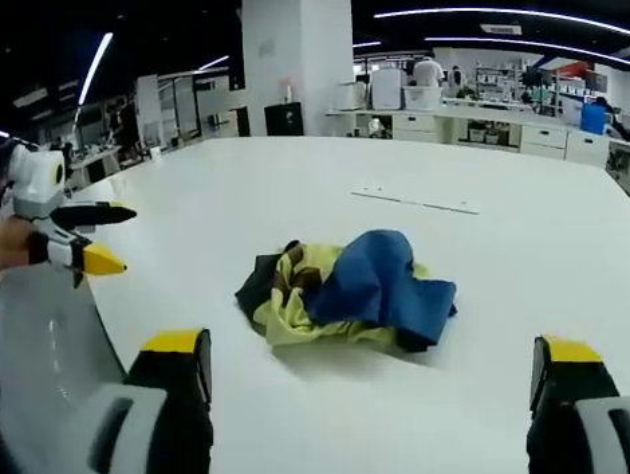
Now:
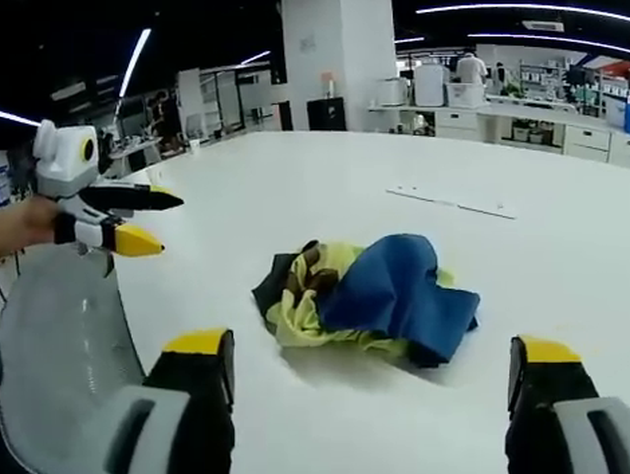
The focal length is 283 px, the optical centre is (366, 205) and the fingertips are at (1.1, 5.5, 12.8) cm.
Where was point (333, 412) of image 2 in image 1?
[326, 404]
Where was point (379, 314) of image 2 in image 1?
[366, 305]
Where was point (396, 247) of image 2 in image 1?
[376, 243]
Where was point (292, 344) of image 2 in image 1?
[284, 342]
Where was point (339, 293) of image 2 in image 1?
[326, 289]
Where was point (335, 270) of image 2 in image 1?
[317, 268]
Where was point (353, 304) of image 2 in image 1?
[340, 298]
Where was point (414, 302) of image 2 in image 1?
[398, 293]
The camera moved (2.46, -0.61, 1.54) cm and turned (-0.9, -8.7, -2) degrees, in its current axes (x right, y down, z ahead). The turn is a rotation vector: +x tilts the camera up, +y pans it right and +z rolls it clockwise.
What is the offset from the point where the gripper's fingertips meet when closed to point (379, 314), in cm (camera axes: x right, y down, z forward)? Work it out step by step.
Match in image 1: (366, 305)
Lens distortion: small
Without the rotation = (366, 305) rotated by (0.9, 8.7, 2) degrees = (406, 302)
Shift in x = 406 - 379 = 27 px
Pixels from centre = 406 - 366 = 40 px
Depth = (focal length * move right - pixels from centre * move ahead) / shift = (283 * 2.46 - 40 * 1.54) / 27 = (696.18 - 61.6) / 27 = 634.58 / 27 = 23.5 cm
Right of the camera ~ 1.1 cm
Down from the camera ~ 9.5 cm
From the fingertips = (right, down, depth) - fingertips = (1.1, 9.5, 23.5) - (1.1, 5.5, 12.8) = (0.0, 4.0, 10.7) cm
If I closed now, would that point be between the fingertips? no
